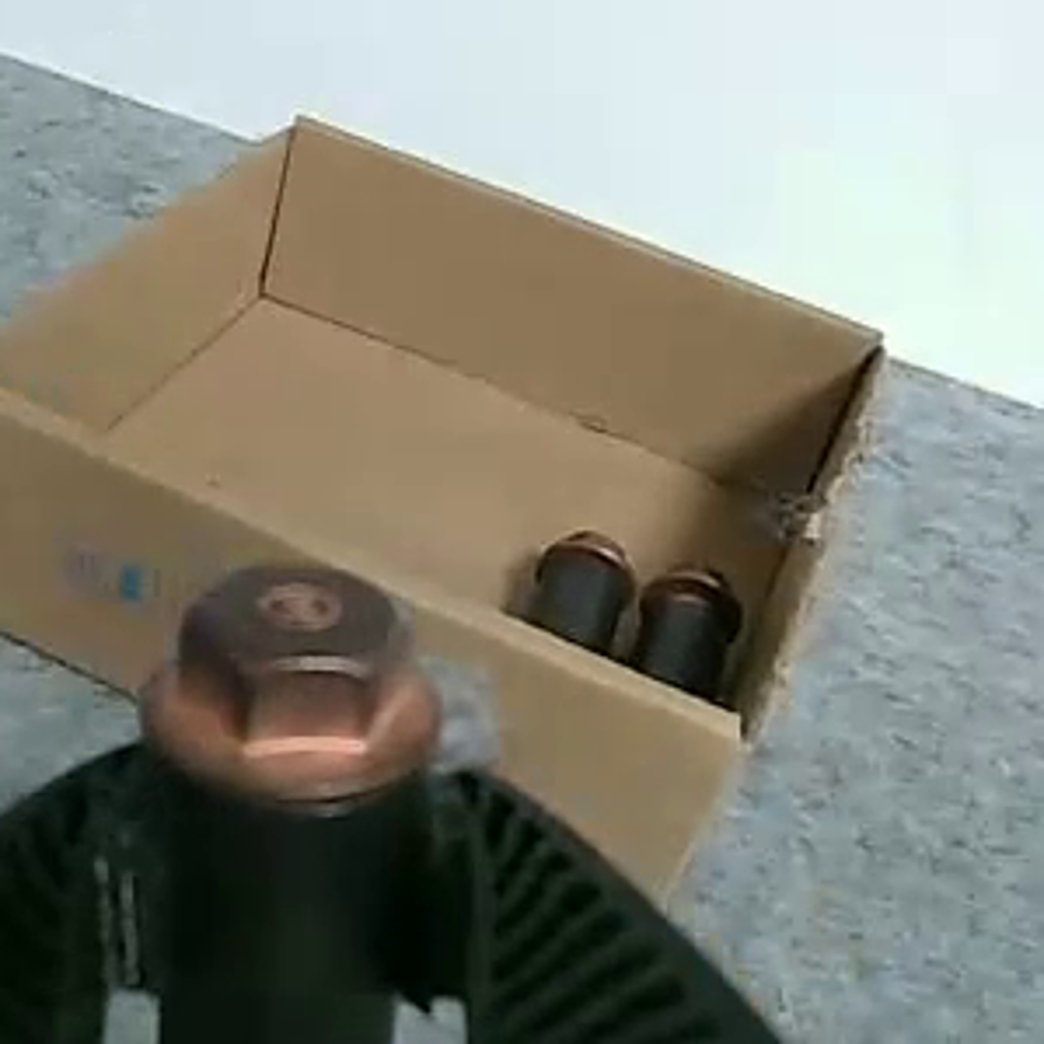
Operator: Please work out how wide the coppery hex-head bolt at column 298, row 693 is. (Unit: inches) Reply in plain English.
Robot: The real-world width of the coppery hex-head bolt at column 298, row 693 is close to 0.8 inches.
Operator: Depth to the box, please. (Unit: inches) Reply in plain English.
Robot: The distance between the lens and the box is 15.5 inches.
